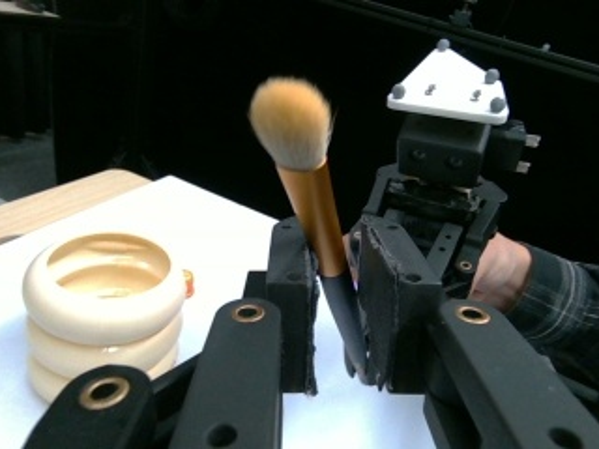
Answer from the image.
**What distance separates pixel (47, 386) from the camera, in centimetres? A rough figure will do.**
26

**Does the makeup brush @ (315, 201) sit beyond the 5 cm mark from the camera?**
Yes

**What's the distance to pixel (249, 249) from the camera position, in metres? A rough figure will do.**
0.52

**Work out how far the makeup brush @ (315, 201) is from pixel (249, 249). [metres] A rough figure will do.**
0.44

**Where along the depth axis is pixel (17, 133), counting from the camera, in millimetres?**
2208

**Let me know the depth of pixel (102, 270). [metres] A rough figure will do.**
0.32

